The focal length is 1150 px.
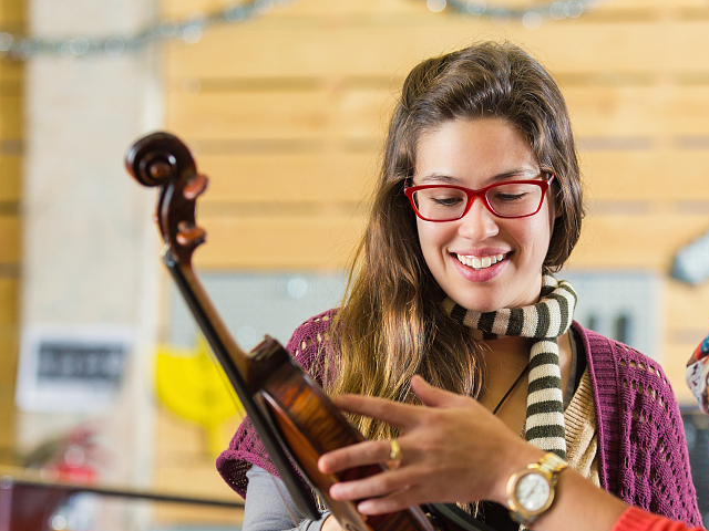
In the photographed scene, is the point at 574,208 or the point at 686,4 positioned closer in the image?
the point at 574,208

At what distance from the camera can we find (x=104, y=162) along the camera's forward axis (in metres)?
4.13

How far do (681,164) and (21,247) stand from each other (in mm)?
2389

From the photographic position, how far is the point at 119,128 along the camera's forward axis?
4.17m

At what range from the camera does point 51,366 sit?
4.10m

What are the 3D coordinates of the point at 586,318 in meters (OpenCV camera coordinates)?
(0.79, 0.18, 3.88)

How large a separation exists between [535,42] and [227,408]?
5.49ft

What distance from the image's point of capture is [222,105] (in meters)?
4.22

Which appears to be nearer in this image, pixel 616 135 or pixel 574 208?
pixel 574 208

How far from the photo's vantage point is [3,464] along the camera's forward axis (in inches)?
163

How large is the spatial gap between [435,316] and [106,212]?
2897 mm

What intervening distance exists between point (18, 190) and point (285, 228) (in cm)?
105

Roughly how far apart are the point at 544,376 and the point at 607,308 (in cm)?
266

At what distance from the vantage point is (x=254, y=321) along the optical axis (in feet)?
13.3

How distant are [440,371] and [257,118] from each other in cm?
295

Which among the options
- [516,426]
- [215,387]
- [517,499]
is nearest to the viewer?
[517,499]

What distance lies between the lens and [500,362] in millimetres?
1427

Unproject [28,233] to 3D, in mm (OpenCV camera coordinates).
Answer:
(-1177, -113, 4157)

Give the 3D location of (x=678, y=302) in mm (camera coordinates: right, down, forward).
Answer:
(1110, 128, 3919)

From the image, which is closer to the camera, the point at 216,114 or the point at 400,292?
the point at 400,292

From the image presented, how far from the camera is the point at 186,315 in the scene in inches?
161

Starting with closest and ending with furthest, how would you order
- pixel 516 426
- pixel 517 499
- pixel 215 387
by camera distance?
pixel 517 499 → pixel 516 426 → pixel 215 387

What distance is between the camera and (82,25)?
4.23 meters
